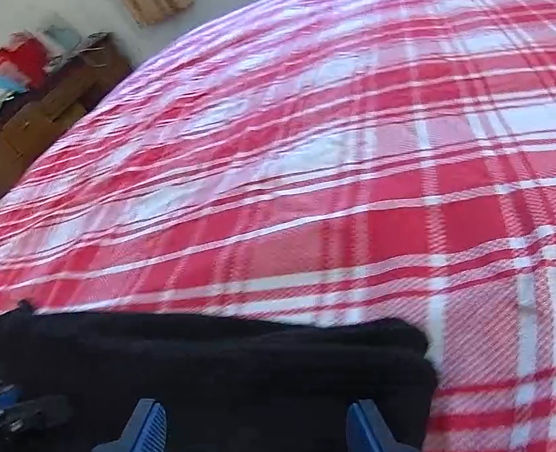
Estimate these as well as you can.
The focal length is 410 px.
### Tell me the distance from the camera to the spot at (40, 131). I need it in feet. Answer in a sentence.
The spot at (40, 131) appears at a camera distance of 6 feet.

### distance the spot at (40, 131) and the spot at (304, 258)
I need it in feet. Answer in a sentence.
In the real scene, the spot at (40, 131) and the spot at (304, 258) are separated by 7 feet, point to point.

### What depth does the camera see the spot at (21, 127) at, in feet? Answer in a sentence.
From where the picture was taken, the spot at (21, 127) is about 6 feet away.

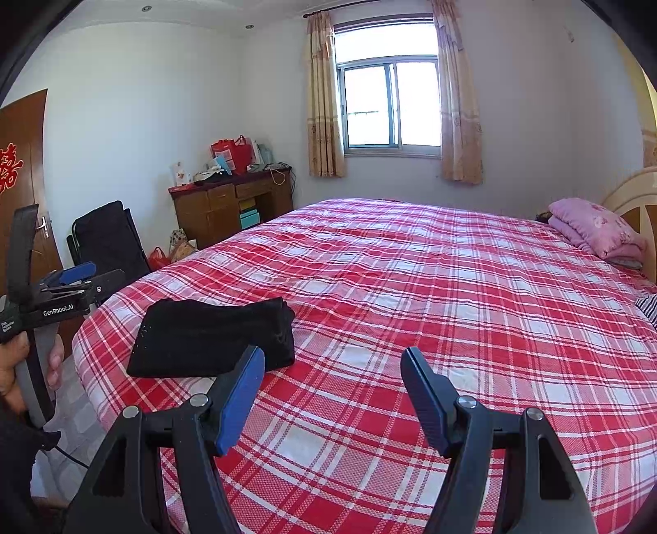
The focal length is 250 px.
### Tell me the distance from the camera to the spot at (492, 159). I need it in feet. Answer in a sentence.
The spot at (492, 159) appears at a camera distance of 5 feet.

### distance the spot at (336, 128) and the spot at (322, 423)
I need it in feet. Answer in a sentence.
In the real scene, the spot at (336, 128) and the spot at (322, 423) are separated by 8 feet, point to point.

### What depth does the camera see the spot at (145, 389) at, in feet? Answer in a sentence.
From where the picture was taken, the spot at (145, 389) is about 1 foot away.

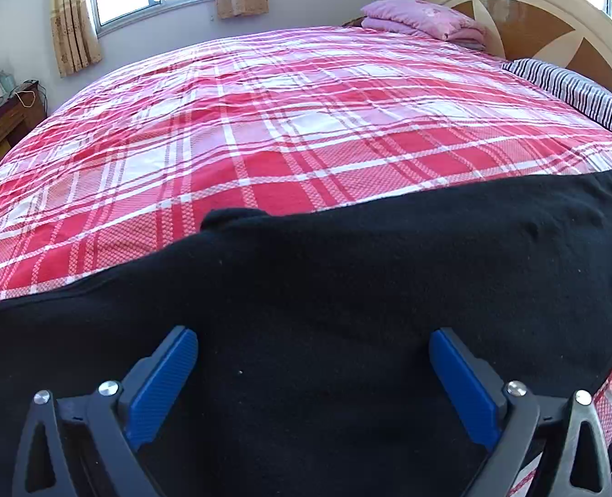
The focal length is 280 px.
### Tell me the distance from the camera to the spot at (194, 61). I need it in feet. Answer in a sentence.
The spot at (194, 61) appears at a camera distance of 2 feet.

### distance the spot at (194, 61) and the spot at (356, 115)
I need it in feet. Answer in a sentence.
In the real scene, the spot at (194, 61) and the spot at (356, 115) are separated by 2 feet, point to point.

